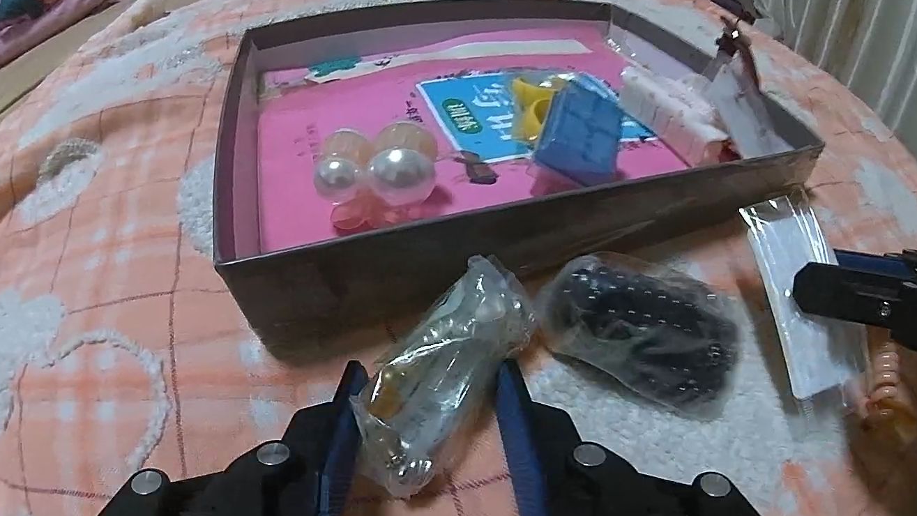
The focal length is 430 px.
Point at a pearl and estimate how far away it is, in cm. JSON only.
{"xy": [400, 173], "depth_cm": 14.0}
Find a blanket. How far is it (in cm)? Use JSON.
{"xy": [63, 271], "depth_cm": 15.3}
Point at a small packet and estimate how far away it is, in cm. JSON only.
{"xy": [431, 381], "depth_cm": 10.2}
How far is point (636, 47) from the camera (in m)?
0.29
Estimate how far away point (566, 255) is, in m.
0.14
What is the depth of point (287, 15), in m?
0.38
